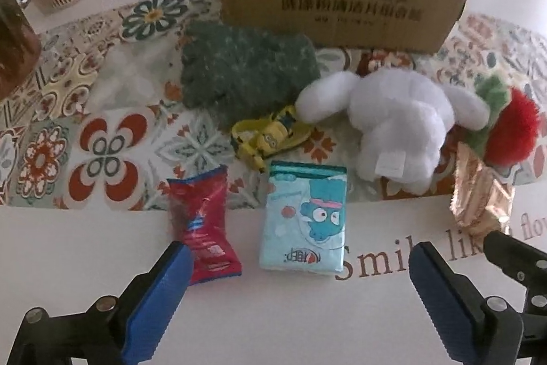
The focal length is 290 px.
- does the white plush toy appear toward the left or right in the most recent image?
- right
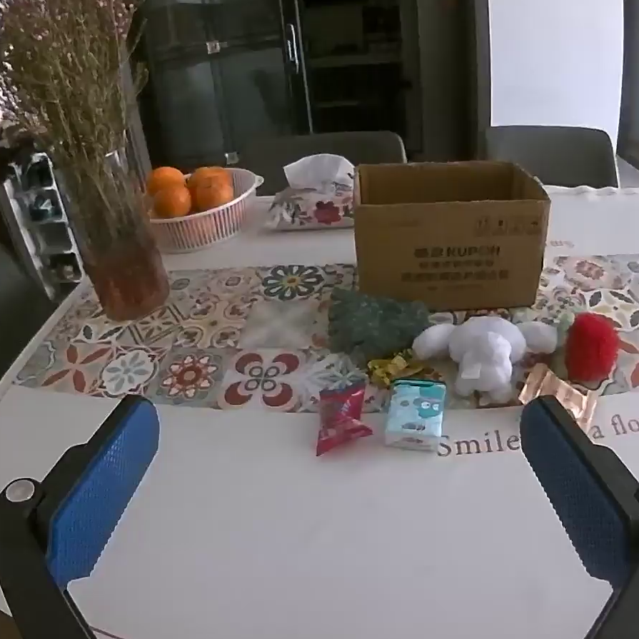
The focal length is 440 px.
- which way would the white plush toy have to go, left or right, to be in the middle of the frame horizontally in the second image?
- left
